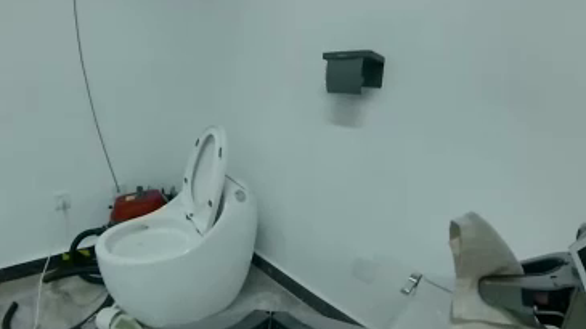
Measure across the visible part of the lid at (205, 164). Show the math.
True size ≈ 43.1 cm
Edge pixels: (195, 227), (212, 127)
Size in the image = √((212 - 195)² + (227 - 127)²) = 101 px
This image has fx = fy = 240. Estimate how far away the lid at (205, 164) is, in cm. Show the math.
Depth = focal length · true size / size in the image = 240 · 43.1 / 101 = 102.4 cm
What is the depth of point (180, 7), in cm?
127.5
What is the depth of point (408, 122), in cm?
70.0
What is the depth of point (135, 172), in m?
1.42
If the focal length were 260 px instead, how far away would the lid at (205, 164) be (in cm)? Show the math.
Depth = focal length · true size / size in the image = 260 · 43.1 / 101 = 111.0 cm
